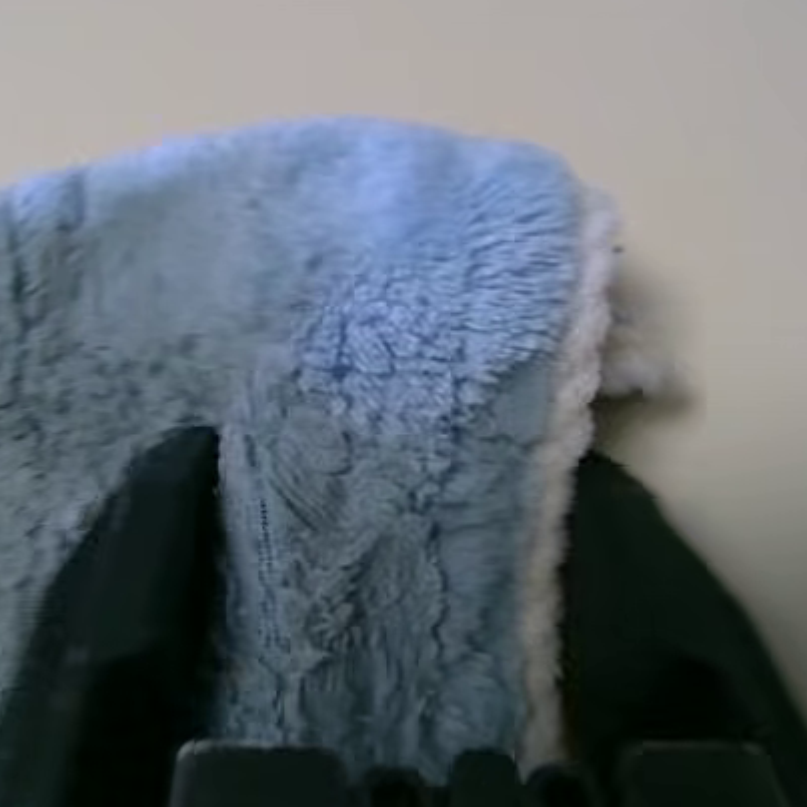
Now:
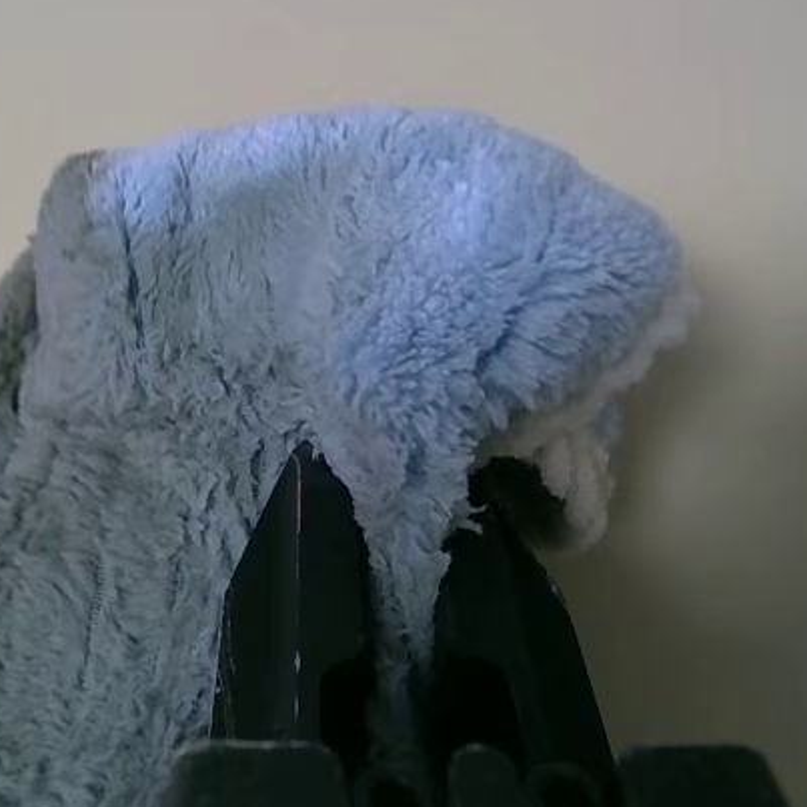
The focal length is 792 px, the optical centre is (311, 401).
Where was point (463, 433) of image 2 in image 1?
moved
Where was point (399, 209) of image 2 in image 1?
moved
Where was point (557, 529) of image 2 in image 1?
moved
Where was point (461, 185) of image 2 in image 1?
moved
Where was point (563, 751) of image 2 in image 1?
on the gripper
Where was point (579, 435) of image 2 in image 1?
moved
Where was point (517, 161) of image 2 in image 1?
moved
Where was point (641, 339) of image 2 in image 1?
moved
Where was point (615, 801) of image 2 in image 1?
on the gripper
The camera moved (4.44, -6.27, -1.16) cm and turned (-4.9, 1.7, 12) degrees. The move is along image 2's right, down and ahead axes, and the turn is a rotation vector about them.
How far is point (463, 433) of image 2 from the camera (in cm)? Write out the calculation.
In image 1: it moved, so can't triangulate
Estimated depth ≈ 9.4 cm
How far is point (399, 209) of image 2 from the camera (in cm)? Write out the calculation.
In image 1: it moved, so can't triangulate
Estimated depth ≈ 10.8 cm
